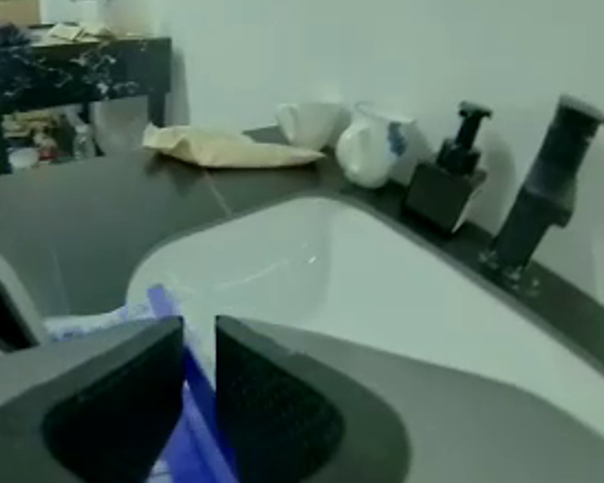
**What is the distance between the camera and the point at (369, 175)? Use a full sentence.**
The photo places the point at (369, 175) at a depth of 42.6 centimetres.

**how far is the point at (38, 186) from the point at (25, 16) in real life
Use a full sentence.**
The distance of the point at (25, 16) from the point at (38, 186) is about 144.8 centimetres.

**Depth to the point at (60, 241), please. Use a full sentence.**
The camera is separated from the point at (60, 241) by 24.3 centimetres.

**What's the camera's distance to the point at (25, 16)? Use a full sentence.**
From the lens, the point at (25, 16) is about 90.9 centimetres away.

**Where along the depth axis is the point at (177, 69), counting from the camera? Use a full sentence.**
The z-distance from the camera to the point at (177, 69) is 72.7 centimetres.

